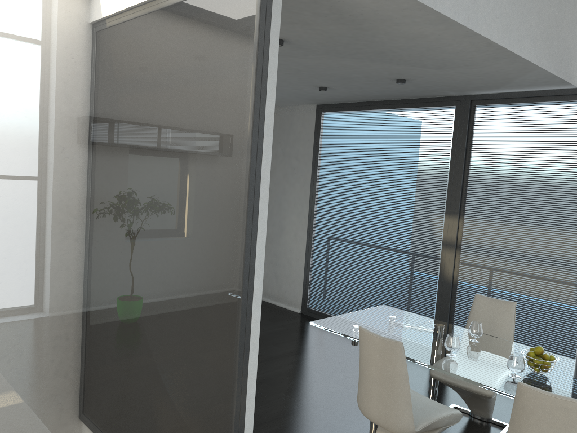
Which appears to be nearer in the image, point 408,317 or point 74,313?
point 74,313

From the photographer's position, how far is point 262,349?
512 centimetres

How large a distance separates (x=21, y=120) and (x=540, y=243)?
14.1ft

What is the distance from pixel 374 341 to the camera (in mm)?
2803

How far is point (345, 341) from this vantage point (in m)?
5.56

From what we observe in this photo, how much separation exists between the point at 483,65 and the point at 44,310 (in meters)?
3.33

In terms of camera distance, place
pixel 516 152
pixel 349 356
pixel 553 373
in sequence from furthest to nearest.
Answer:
pixel 349 356
pixel 516 152
pixel 553 373

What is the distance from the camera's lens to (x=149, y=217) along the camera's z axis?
5.69 ft

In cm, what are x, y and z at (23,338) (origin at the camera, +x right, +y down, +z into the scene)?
(-79, 36, 149)

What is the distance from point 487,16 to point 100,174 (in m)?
2.46

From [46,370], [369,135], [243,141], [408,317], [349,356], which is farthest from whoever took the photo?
[369,135]

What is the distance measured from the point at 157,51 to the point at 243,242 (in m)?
0.80

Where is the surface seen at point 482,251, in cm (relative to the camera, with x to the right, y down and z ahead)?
(188, 34, 483)

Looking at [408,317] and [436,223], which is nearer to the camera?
[408,317]

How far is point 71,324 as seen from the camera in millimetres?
1585

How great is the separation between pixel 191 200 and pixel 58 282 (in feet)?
1.75

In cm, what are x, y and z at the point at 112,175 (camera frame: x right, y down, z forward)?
(-57, -13, 162)

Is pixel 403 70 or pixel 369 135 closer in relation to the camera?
pixel 403 70

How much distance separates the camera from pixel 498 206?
4.68 m

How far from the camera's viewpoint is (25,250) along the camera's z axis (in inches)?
57.7

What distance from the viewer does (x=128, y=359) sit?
174 centimetres

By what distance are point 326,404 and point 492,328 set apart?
1.43 meters

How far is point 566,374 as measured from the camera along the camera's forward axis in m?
3.01
